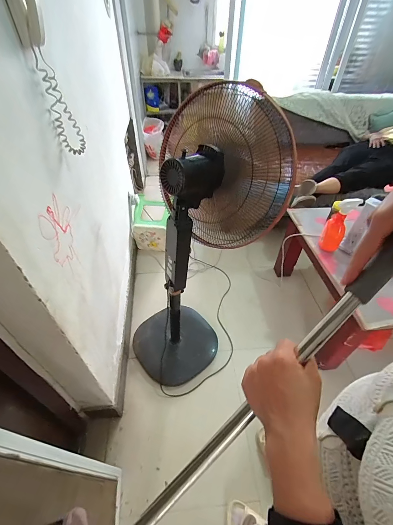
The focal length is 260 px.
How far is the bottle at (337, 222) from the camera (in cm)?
128.8
